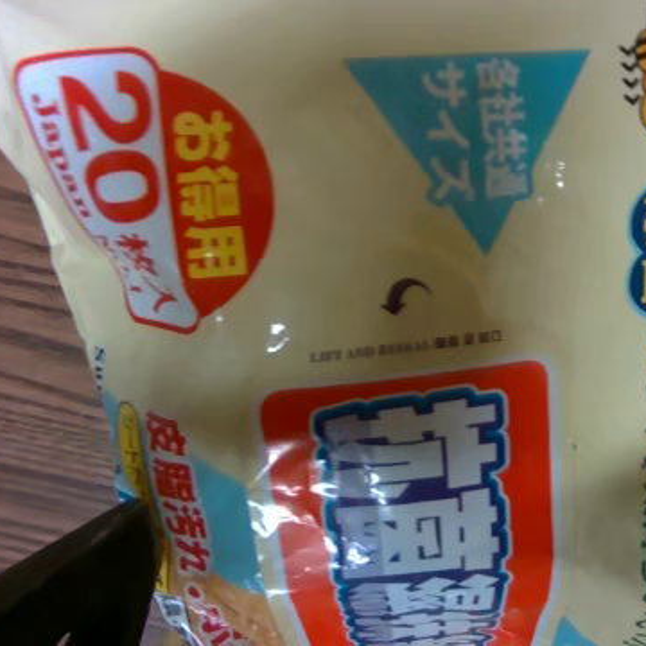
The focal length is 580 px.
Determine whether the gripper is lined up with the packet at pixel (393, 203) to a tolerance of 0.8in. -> No.
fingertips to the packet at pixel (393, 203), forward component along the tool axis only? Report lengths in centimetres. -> ~0.8cm.
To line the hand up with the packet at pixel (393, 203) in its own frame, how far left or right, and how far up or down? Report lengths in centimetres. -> Left 0.1cm; up 5.2cm.
